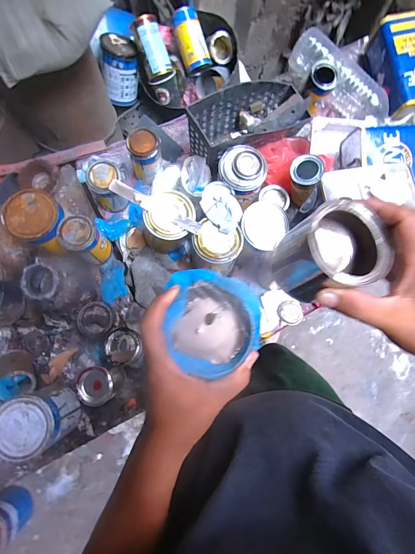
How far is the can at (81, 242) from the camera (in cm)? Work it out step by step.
Endpoints: (58, 226), (112, 252)
Actual size ≈ 12.8 cm
Size in the image = √((112 - 58)² + (252 - 226)²) = 60 px
Focal length ≈ 300 px
Distance from the camera = focal length · actual size / size in the image = 300 · 12.8 / 60 = 64.0 cm
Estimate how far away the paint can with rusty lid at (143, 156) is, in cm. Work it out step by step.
Endpoints: (135, 130), (151, 185)
Actual size ≈ 13.3 cm
Size in the image = √((151 - 135)² + (185 - 130)²) = 57 px
Distance from the camera = focal length · actual size / size in the image = 300 · 13.3 / 57 = 70.0 cm
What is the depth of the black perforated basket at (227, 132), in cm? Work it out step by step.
Endpoints: (190, 152), (297, 95)
Actual size ≈ 29.5 cm
Size in the image = √((297 - 190)² + (152 - 95)²) = 121 px
Distance from the camera = focal length · actual size / size in the image = 300 · 29.5 / 121 = 73.1 cm
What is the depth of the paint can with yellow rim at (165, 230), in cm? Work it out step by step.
Endpoints: (168, 191), (168, 253)
Actual size ≈ 13.9 cm
Size in the image = 253 - 191 = 62 px
Distance from the camera = focal length · actual size / size in the image = 300 · 13.9 / 62 = 67.3 cm
